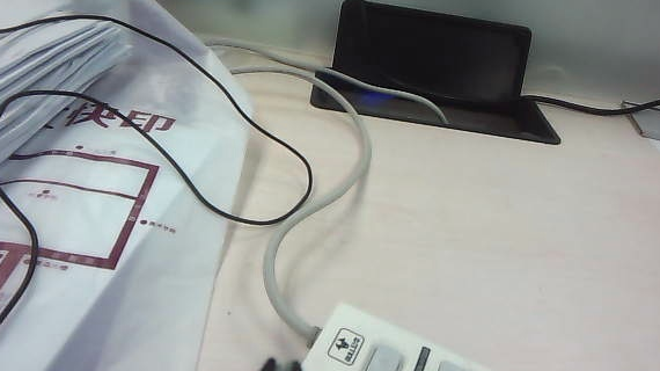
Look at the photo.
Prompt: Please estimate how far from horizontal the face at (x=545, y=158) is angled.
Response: ~0°

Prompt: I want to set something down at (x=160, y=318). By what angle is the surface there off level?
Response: ~18°

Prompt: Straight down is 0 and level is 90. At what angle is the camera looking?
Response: ~56°

